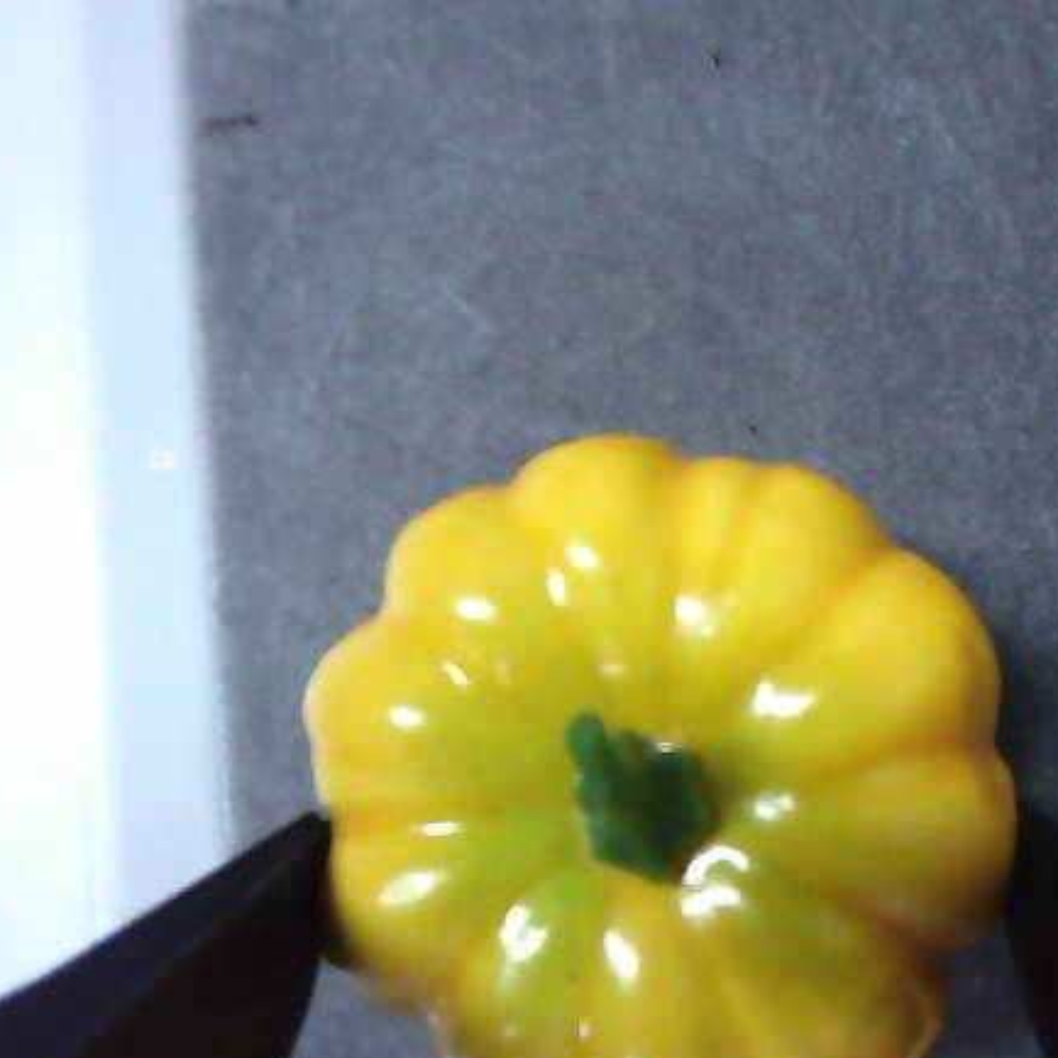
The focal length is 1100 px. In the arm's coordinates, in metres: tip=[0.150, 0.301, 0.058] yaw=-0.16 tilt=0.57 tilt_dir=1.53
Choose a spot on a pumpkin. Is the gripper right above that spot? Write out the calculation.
Pumpkin: pixel (658, 795)
Where the gripper would land: (670, 847)
Error right in the image ≈ 0.000 m
Error up in the image ≈ 0.005 m
Image right, in the arm's axes = (cos(yaw), sin(yaw)) = (cos(-0.16), sin(-0.16)) = (0.987, -0.159)
Image up, in the arm's axes = (-sin(yaw), cos(yaw)) = (0.159, 0.987)
Move = error right * image right + error up * image up = 0.000 * (0.987, -0.159) + 0.005 * (0.159, 0.987) = (0.001, 0.005) m
Goal = tip + move = (0.150, 0.301) + (0.001, 0.005) = (0.151, 0.306) m
Length of the move = sqrt(0.001^2 + 0.005^2) = 0.005 m
Lined up (within 0.02 m)? 0.005 < 0.02, so yes
